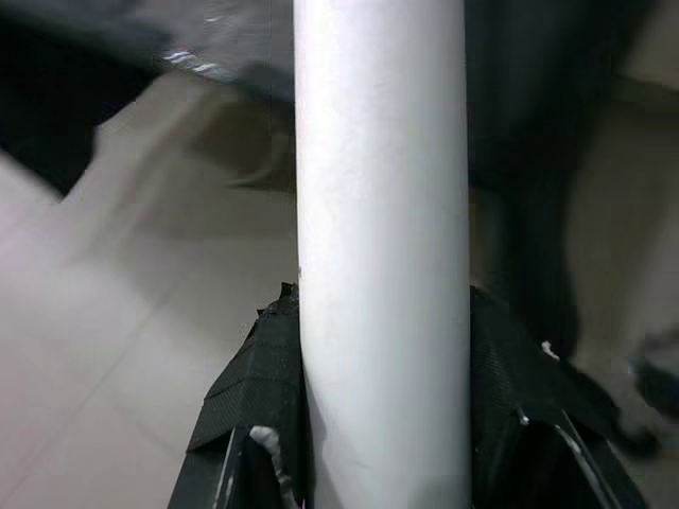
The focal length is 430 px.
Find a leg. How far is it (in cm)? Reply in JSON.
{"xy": [381, 256], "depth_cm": 6.8}
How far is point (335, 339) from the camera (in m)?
0.07
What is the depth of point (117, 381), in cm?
89.0
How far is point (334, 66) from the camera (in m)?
0.07
